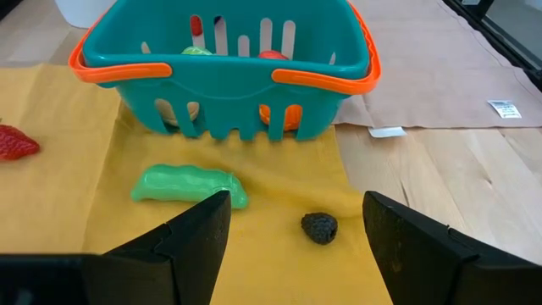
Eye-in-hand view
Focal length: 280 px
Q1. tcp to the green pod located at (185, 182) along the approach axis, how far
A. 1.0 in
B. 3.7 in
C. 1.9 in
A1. B

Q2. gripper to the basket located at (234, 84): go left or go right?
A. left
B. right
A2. A

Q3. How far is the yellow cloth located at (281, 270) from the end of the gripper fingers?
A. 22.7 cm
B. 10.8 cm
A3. B

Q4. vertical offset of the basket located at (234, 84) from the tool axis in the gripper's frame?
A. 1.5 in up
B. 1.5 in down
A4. A

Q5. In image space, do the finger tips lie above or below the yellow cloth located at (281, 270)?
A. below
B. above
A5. B

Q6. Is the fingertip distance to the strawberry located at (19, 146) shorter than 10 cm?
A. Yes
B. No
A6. B

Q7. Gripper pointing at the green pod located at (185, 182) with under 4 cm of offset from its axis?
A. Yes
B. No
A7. B

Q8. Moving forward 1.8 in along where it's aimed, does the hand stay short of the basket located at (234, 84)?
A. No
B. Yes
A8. B

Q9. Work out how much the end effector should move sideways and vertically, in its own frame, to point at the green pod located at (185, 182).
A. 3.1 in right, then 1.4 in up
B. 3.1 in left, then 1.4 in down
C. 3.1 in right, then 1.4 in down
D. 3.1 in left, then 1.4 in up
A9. B

